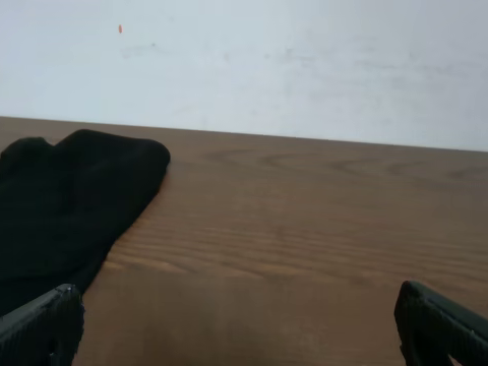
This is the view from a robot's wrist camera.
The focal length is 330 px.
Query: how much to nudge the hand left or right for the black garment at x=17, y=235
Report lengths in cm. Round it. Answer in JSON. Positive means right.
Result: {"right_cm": -20}
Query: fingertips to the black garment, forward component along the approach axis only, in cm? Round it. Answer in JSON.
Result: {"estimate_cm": 18}
